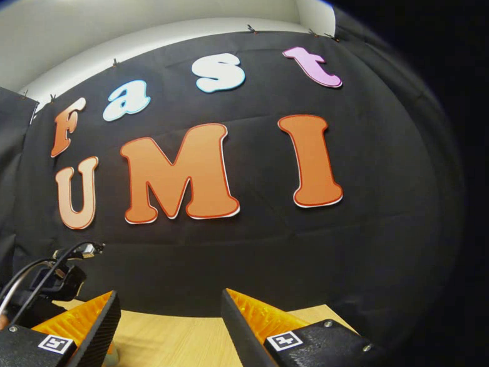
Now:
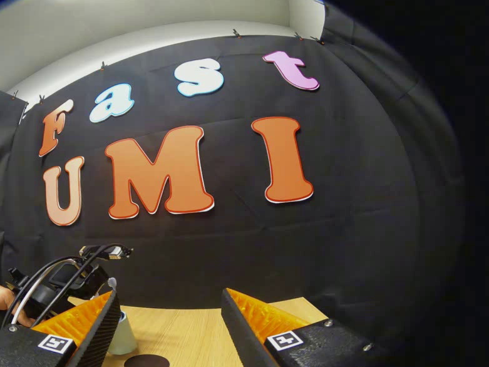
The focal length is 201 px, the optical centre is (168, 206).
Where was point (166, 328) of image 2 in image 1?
[185, 338]
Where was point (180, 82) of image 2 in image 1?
[198, 77]
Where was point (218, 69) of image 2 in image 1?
[238, 64]
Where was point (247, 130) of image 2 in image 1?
[274, 128]
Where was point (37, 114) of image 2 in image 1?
[48, 114]
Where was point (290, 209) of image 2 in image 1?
[319, 214]
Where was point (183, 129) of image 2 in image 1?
[205, 127]
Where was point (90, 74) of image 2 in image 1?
[102, 72]
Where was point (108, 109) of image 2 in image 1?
[122, 107]
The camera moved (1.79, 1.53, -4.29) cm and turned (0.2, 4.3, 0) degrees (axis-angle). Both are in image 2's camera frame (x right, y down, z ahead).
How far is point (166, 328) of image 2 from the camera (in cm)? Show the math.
Match in image 1: (185, 338)
Lens distortion: too large to triangulate
Depth ≈ 44.1 cm
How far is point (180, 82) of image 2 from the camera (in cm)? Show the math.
Match in image 1: (198, 77)
Lens distortion: too large to triangulate
Depth ≈ 62.0 cm
